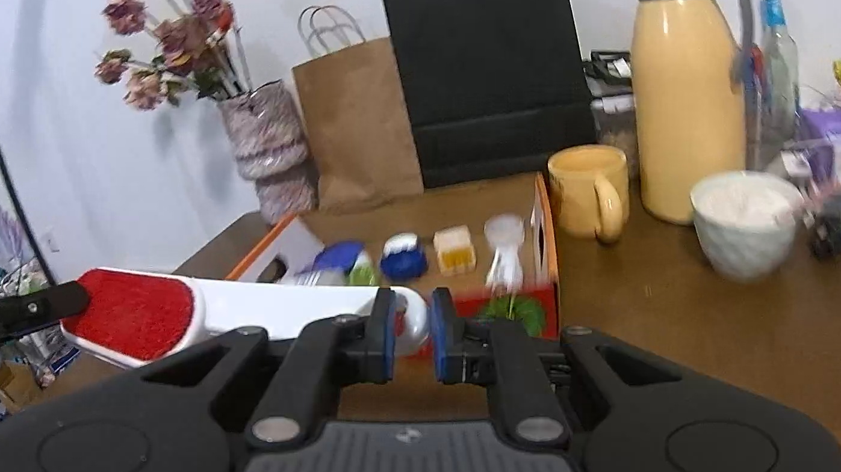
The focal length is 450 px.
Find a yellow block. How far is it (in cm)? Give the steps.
Pixel: (454, 251)
Edge pixels: (449, 227), (460, 274)
Size in the image = sqrt((460 - 449)^2 + (274 - 227)^2) = 48 px
Real size: about 5.5 cm
Depth = focal length * real size / size in the image = 450 * 5.5 / 48 = 51.6 cm
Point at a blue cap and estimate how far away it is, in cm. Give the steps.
Pixel: (403, 255)
Edge pixels: (379, 265), (424, 251)
Size in the image = sqrt((424 - 379)^2 + (265 - 251)^2) = 47 px
Real size: about 5.4 cm
Depth = focal length * real size / size in the image = 450 * 5.4 / 47 = 51.7 cm
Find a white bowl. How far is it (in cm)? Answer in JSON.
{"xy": [746, 222], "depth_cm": 30.5}
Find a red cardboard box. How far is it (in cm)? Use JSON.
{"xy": [548, 240], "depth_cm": 36.1}
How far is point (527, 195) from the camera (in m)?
0.515
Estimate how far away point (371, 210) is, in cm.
56.8
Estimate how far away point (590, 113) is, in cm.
54.8
